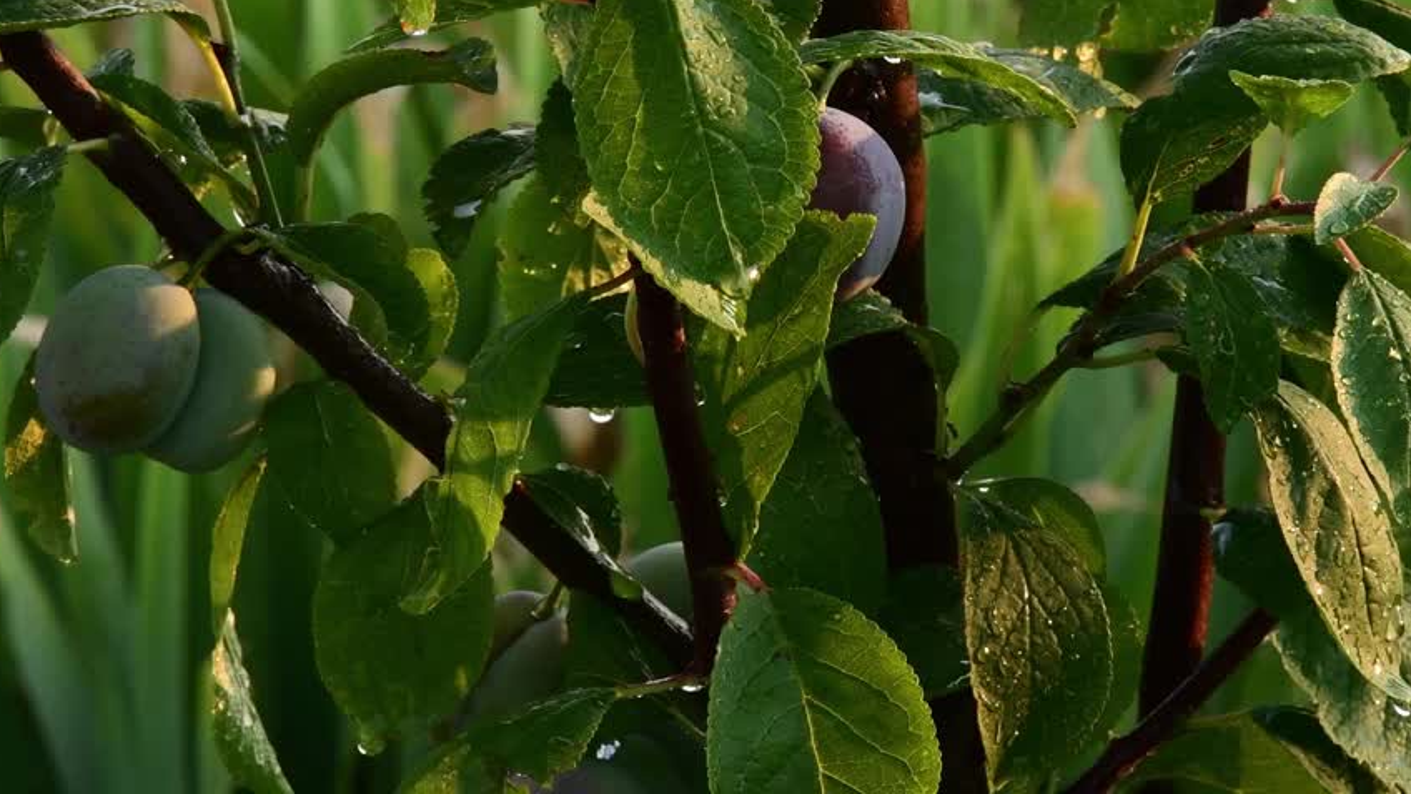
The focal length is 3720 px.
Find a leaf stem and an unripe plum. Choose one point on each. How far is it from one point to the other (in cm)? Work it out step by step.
Leaf stem: at (240, 95), depth ≈ 70.6 cm
Unripe plum: at (117, 360), depth ≈ 67.5 cm
Gap in the image plane ≈ 5.2 cm
Depth gap = 70.6 - 67.5 = 3.1 cm
Distance = sqrt(gap in the image plane^2 + depth gap^2) = sqrt(5.2^2 + 3.1^2) = 6.1 cm
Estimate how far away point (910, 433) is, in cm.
73.2
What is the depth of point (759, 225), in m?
0.584
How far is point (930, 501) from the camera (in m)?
0.737
